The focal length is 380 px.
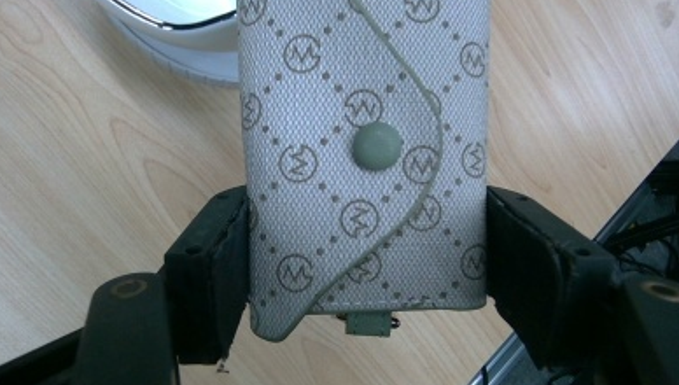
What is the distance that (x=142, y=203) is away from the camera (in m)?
0.217

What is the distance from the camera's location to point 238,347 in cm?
23.3

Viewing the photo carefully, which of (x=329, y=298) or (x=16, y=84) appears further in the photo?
(x=16, y=84)

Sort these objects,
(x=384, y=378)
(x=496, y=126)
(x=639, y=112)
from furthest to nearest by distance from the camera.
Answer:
(x=639, y=112), (x=496, y=126), (x=384, y=378)

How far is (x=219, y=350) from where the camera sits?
7.1 cm

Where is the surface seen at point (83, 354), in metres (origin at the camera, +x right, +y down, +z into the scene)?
(-0.035, 0.022, 0.051)

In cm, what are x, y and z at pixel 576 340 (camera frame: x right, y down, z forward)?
(4.3, 2.7, 6.9)

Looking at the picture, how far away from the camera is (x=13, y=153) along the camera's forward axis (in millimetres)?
197

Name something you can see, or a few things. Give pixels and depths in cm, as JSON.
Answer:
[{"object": "small grey pouch", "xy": [366, 142], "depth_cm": 8.1}]

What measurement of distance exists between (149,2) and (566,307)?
0.241 meters

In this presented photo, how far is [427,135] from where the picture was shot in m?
0.084

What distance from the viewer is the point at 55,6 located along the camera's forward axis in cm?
20.2

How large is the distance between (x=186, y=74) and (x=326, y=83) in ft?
0.543

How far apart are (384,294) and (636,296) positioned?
0.046m

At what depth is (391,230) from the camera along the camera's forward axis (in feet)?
0.281

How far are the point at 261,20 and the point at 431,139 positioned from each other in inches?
1.76

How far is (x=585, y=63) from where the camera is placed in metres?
0.324

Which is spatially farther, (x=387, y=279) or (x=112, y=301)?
(x=387, y=279)
